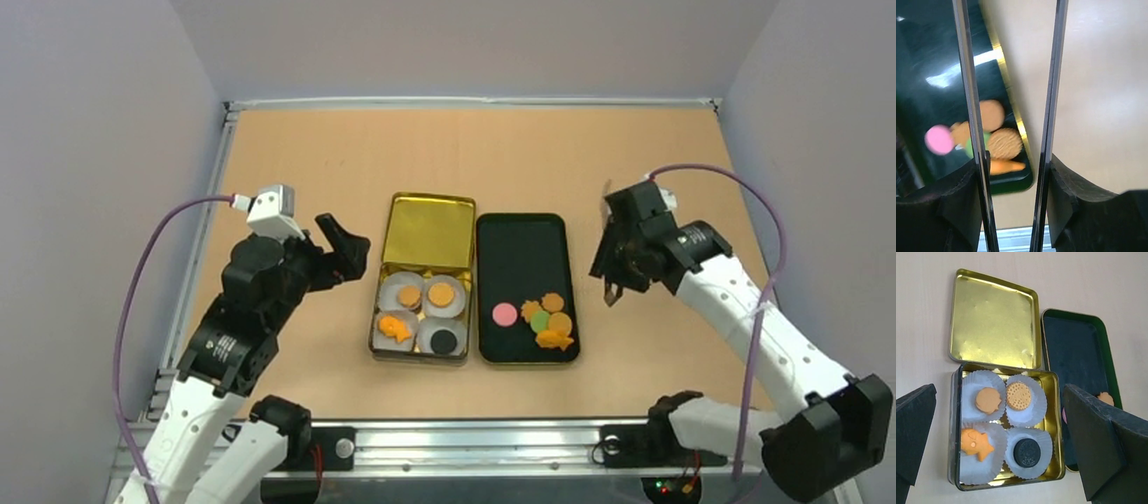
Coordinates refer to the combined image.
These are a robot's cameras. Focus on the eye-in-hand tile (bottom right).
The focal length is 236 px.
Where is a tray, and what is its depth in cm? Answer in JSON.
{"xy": [1076, 351], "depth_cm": 51.0}
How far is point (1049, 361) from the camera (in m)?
0.451
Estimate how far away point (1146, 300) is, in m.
0.702
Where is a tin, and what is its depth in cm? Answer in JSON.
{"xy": [1056, 414], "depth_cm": 39.9}
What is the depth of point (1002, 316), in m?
0.450
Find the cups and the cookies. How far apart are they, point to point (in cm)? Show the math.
Cups: pixel (969, 391), depth ≈ 36.8 cm
Cookies: pixel (1018, 395), depth ≈ 40.1 cm
Difference across the image ≈ 8.0 cm
Depth difference = 40.1 - 36.8 = 3.3 cm
Distance = sqrt(difference across the image^2 + depth difference^2) = sqrt(8.0^2 + 3.3^2) = 8.7 cm
